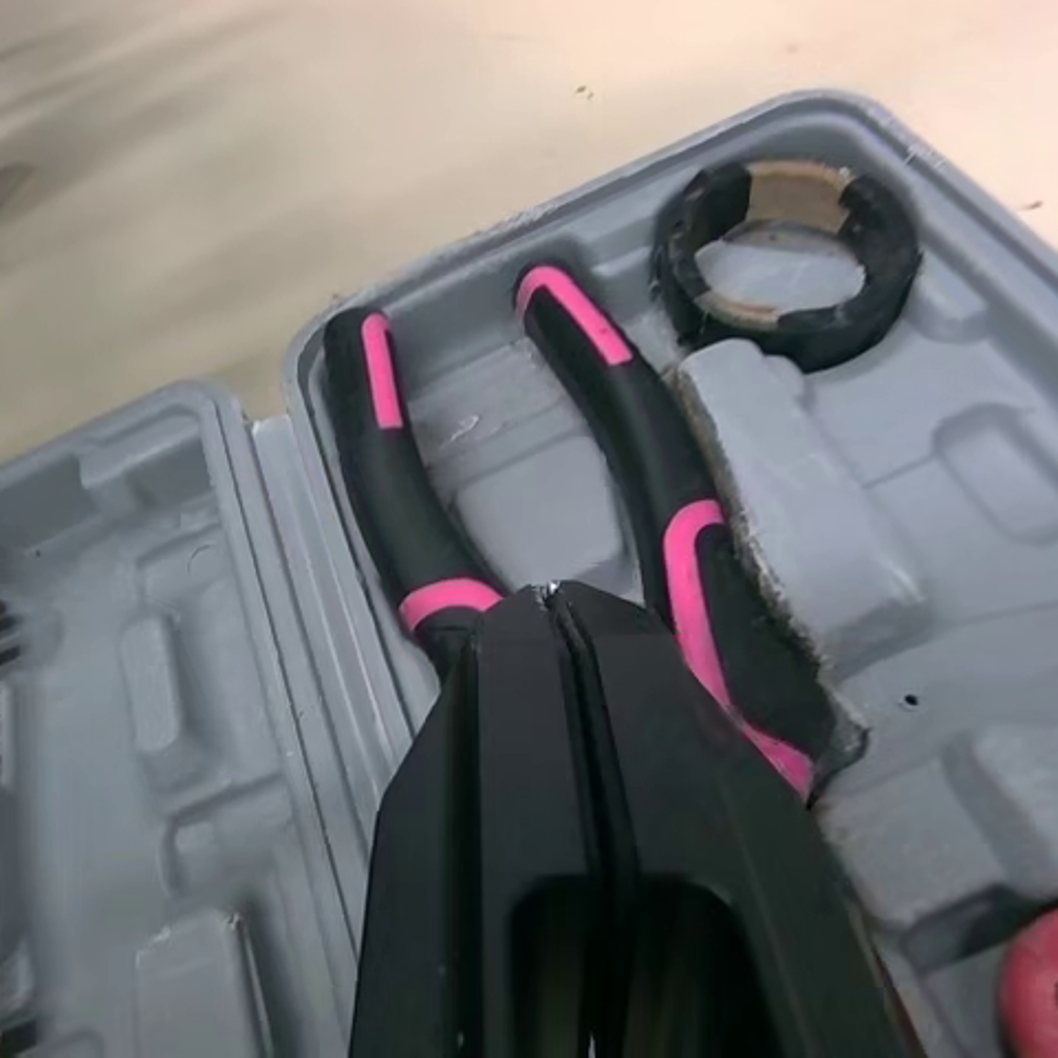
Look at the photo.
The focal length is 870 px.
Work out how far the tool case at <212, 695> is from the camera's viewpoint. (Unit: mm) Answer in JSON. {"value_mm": 148}
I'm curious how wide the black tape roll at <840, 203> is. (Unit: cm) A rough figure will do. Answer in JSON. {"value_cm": 4}
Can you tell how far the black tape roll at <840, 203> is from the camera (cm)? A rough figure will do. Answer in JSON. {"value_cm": 16}
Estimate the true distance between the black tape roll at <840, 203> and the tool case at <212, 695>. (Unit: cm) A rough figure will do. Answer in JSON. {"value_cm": 14}
